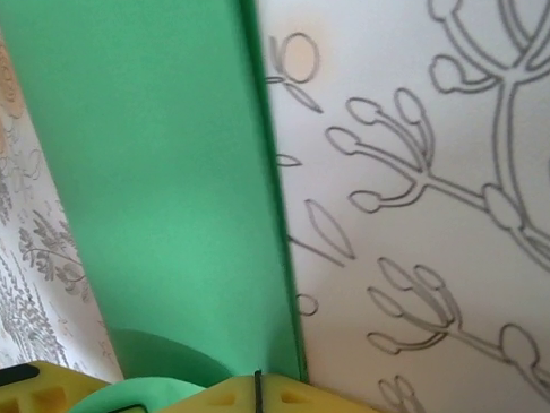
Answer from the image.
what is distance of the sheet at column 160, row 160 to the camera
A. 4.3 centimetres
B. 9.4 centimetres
B.
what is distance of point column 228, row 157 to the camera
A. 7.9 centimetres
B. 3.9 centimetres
A.
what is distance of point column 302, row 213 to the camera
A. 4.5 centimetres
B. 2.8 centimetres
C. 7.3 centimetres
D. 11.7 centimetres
C.
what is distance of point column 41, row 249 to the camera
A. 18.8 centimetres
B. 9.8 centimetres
A.
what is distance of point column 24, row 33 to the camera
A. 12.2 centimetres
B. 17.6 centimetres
A.
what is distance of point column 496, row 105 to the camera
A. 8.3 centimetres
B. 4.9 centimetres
B.
